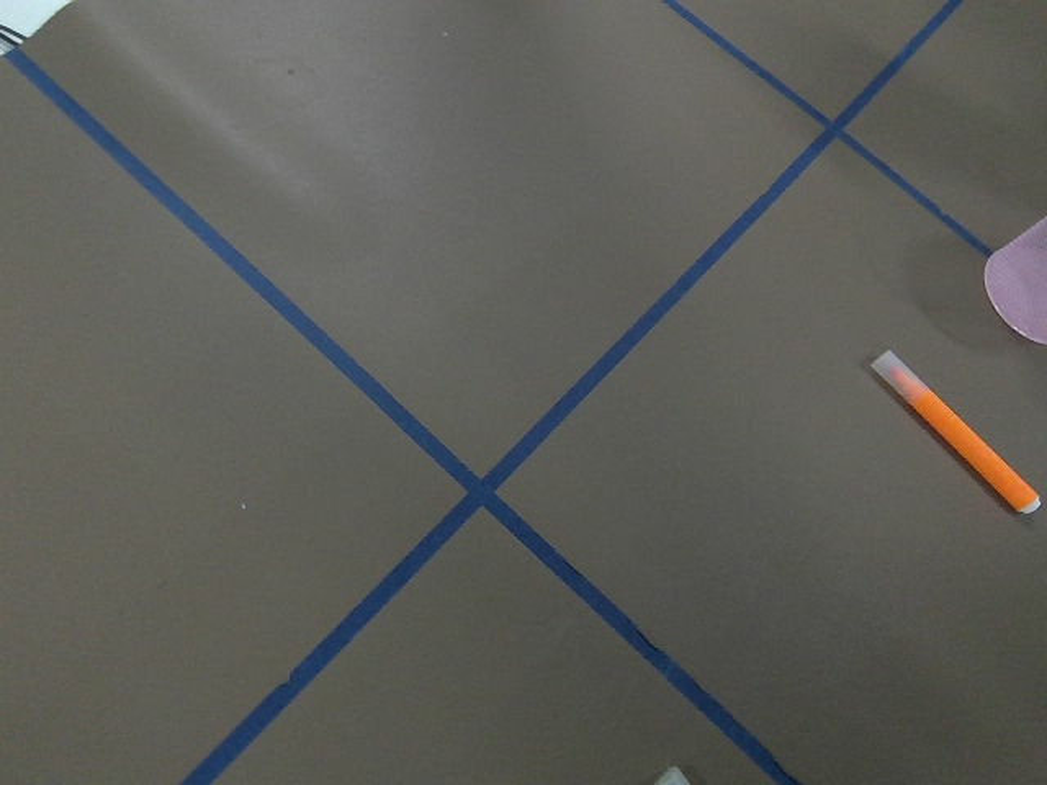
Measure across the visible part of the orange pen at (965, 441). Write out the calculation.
Real size: about 13.5 cm
Endpoints: (879, 356), (1034, 509)
Size in pixels = sqrt((1034 - 879)^2 + (509 - 356)^2) = 218 px
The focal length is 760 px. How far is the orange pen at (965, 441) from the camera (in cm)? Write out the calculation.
Distance = focal length * real size / size in pixels = 760 * 13.5 / 218 = 47.1 cm
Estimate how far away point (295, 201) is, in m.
0.465
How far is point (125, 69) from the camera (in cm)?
47.5
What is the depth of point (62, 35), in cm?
47.5
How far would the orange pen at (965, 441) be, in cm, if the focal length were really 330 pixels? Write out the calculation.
Distance = focal length * real size / size in pixels = 330 * 13.5 / 218 = 20.4 cm
